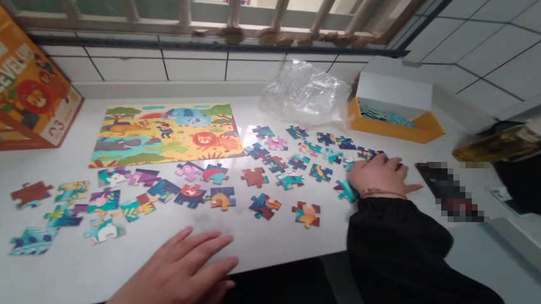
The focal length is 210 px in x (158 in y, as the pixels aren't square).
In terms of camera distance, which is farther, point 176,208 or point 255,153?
point 255,153

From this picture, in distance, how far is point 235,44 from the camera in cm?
44.1

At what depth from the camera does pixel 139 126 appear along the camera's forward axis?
0.436m

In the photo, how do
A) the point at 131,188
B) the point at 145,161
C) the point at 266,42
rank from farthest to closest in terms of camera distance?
1. the point at 266,42
2. the point at 145,161
3. the point at 131,188

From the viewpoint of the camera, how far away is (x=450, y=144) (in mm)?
663

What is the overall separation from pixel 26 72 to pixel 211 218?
46.0 centimetres

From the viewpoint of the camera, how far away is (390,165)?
0.493 m

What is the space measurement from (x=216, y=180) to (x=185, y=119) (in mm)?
225

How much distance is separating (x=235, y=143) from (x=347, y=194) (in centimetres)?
27.4

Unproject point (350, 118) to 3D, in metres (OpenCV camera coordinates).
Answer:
(0.218, -0.126, 0.597)

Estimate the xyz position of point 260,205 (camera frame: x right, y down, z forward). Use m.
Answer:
(-0.022, 0.132, 0.395)

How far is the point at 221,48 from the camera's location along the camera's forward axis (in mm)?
437

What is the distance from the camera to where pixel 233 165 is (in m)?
0.436

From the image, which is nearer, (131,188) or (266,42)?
(131,188)

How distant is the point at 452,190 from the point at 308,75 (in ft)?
1.506

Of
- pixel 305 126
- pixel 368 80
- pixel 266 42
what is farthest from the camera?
pixel 368 80

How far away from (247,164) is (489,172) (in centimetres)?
61.1

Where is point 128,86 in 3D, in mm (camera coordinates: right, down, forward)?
(-368, -225, 469)

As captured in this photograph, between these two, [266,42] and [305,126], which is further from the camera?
[305,126]

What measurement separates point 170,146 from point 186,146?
0.109 ft

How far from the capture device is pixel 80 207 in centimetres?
30.9

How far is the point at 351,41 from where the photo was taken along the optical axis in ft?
1.720

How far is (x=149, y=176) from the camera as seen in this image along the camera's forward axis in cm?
37.2
